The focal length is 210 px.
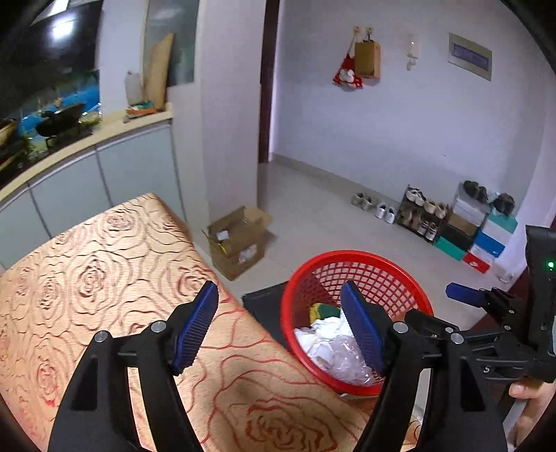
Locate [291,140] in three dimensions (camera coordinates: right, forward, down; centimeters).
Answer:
(14.4, 212.8, -95.6)

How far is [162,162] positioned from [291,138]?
5.095ft

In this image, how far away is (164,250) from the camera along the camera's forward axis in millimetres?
270

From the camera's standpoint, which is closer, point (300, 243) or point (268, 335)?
point (268, 335)

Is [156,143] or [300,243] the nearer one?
[156,143]

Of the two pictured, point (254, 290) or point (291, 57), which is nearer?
point (254, 290)

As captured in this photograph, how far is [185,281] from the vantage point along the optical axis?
23.5 centimetres

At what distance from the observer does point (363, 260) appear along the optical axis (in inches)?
11.76

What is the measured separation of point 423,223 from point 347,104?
1.176 meters

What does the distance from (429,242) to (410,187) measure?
471 mm

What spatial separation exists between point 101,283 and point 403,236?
1711 mm

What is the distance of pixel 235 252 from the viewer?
98.4cm

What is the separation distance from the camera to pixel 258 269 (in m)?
1.130

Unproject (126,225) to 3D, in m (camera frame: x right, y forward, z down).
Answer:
(-0.263, 0.306, -0.010)

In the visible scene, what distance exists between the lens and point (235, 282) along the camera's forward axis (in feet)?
3.460

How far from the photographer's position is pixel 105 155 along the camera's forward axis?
0.641 meters

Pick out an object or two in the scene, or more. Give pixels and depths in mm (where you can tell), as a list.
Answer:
- table [104, 264]: 233 mm
- open cardboard box [236, 240]: 970 mm
- green-yellow scrap [323, 309]: 319 mm
- red mesh basket [351, 259]

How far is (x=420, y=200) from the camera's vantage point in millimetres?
1346
